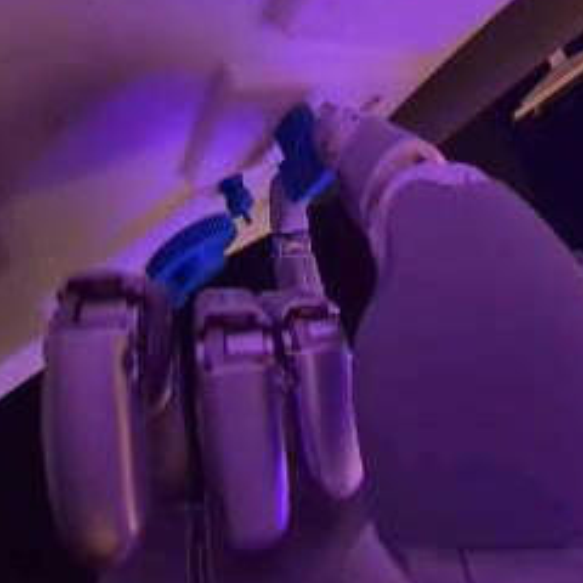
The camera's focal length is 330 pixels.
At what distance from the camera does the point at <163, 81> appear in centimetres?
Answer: 8.1
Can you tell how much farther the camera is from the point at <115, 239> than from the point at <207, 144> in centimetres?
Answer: 3.0
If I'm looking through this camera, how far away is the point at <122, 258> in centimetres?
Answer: 16.3
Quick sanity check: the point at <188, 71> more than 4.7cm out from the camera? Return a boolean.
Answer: true
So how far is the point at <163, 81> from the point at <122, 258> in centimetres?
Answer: 10.2
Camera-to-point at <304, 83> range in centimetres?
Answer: 11.4
